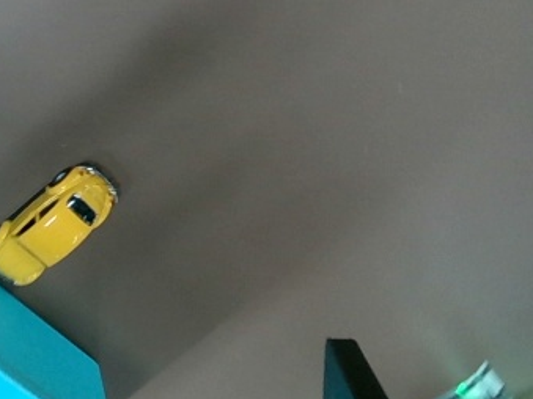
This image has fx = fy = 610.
Suppose a robot must pull the car, not push it, so it ends up further off-centre in the image. Which side of the car should the gripper hold, left or right? Left.
Would pulling the car to the right bring it closer to the centre of the photo? Yes.
